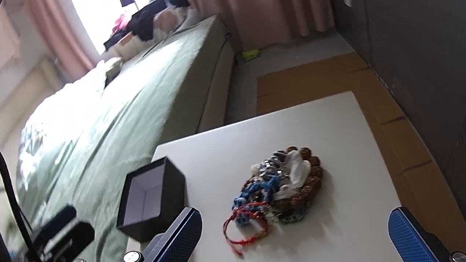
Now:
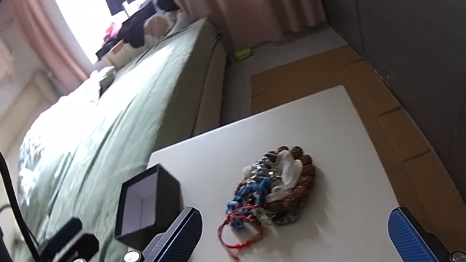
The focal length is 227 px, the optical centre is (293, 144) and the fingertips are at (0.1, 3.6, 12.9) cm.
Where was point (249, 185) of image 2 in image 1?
[256, 183]
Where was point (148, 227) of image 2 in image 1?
[152, 219]
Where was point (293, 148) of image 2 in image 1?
[302, 149]
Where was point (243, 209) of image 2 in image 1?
[250, 205]
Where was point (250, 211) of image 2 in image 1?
[257, 208]
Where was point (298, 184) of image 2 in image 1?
[305, 184]
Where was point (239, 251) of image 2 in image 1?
[243, 247]
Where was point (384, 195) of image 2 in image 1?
[388, 199]
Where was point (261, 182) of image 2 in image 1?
[270, 180]
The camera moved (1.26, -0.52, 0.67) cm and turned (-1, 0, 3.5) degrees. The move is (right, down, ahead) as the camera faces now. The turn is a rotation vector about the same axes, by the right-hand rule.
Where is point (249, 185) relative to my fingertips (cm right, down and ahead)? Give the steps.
In image 1: (256, 183)
Lens distortion: small
With the camera's turn undone = (256, 183) rotated by (1, 0, -3.5) degrees = (258, 181)
Parallax in x = 258 - 249 = 9 px, too small to triangulate
Depth by eye ≈ 28.8 cm
Right of the camera ≈ -5.7 cm
Down from the camera ≈ 5.3 cm
From the fingertips = (right, down, depth) - fingertips = (-5.7, 5.3, 28.8) - (0.1, 3.6, 12.9) = (-5.8, 1.7, 15.9) cm
Is that point where the fingertips would close? no
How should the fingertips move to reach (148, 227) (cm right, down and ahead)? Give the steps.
In image 1: (152, 219)
Lens distortion: too large to triangulate
Depth by eye ≈ 25.1 cm
Right of the camera ≈ -20.1 cm
Down from the camera ≈ 11.5 cm
From the fingertips = (right, down, depth) - fingertips = (-20.1, 11.5, 25.1) - (0.1, 3.6, 12.9) = (-20.2, 7.9, 12.2) cm
Is that point where the fingertips would close? no
